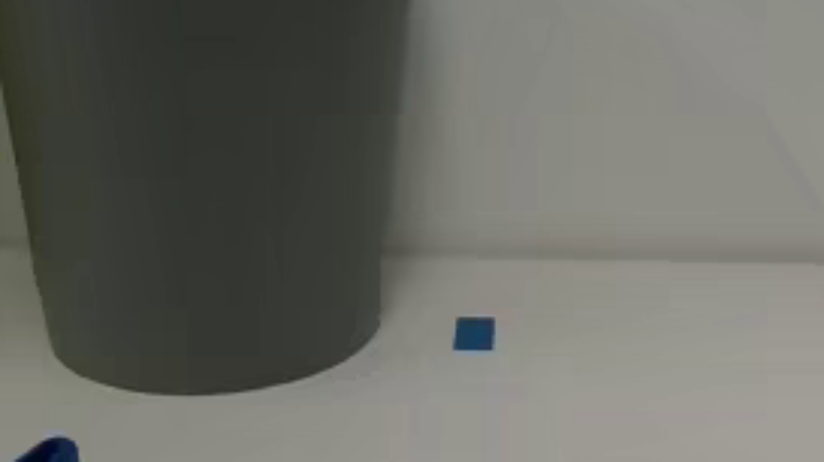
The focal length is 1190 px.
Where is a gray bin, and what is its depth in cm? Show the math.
Location: (200, 116)
Edges: (7, 119), (396, 119)
Size in pixels = 396 - 7 = 389 px
Real size ≈ 16.6 cm
Distance = focal length * real size / size in pixels = 1190 * 16.6 / 389 = 50.8 cm
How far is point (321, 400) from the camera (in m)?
0.51
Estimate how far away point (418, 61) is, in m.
0.66
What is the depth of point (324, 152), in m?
0.50
